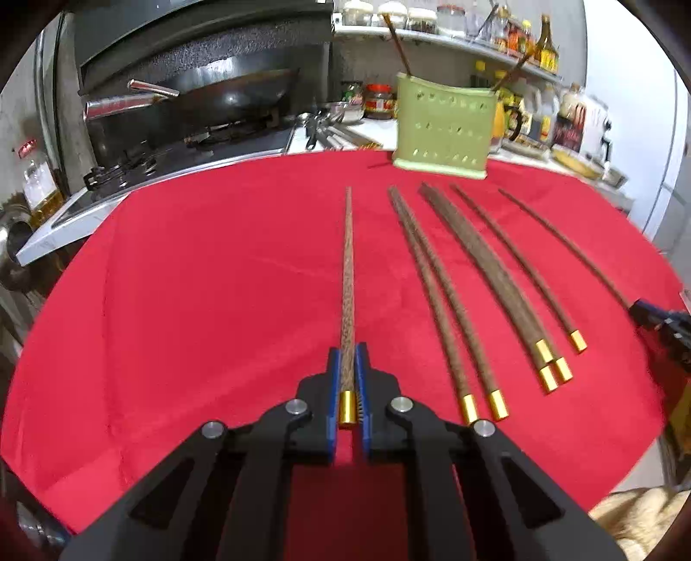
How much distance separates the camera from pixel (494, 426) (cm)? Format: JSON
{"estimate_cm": 6.4}
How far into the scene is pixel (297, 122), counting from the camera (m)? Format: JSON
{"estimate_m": 0.611}
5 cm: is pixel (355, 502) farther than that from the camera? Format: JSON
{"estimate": true}
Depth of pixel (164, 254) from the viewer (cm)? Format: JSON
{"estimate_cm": 21.0}
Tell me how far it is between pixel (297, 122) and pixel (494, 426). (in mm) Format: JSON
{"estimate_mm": 761}
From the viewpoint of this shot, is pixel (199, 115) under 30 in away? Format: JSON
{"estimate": true}
